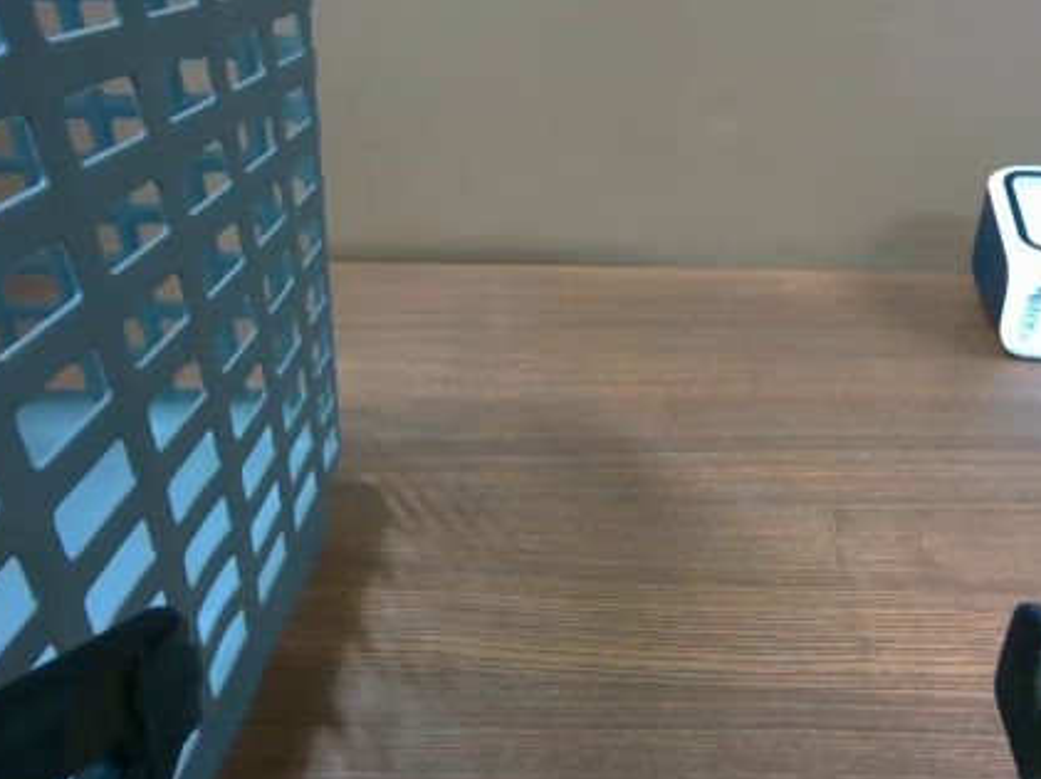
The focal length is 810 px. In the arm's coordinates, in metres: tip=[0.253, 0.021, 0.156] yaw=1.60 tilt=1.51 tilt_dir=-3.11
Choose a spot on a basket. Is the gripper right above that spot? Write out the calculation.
Basket: at (80, 290)
Where the gripper would land: below the picture
Offset right in the picture ~ -0.102 m
Offset up in the picture ~ 0.076 m
Picture right, in the arm's axes = (cos(yaw), sin(yaw)) = (cos(1.60), sin(1.60)) = (-0.029, 1.000)
Picture up, in the arm's axes = (-sin(yaw), cos(yaw)) = (-1.000, -0.029)
Move = offset right * picture right + offset up * picture up = -0.102 * (-0.029, 1.000) + 0.076 * (-1.000, -0.029) = (-0.073, -0.104) m
Goal = tip + move = (0.253, 0.021) + (-0.073, -0.104) = (0.180, -0.083) m
Distance to move = sqrt((-0.073)**2 + (-0.104)**2) = 0.127 m
Lined up (within 0.02 m)? 0.127 >= 0.02, so no
